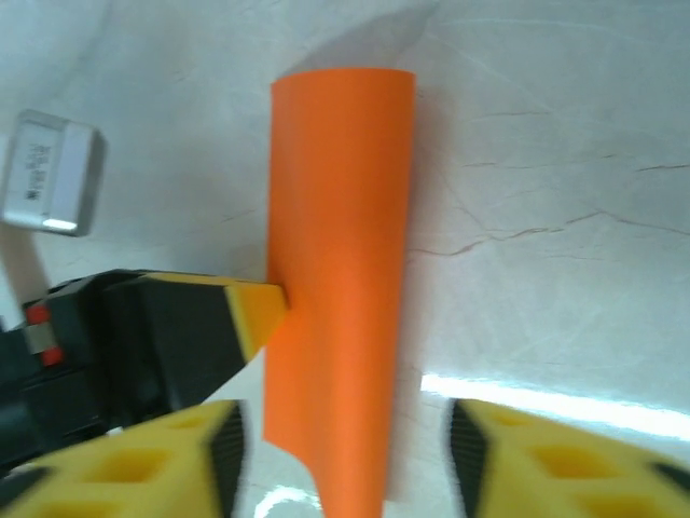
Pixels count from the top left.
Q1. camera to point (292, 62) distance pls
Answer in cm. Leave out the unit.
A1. 18.8

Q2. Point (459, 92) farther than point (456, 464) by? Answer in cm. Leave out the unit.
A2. 6.4

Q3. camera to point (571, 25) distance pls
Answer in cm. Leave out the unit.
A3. 13.1

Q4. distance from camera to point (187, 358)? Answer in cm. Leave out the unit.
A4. 17.1

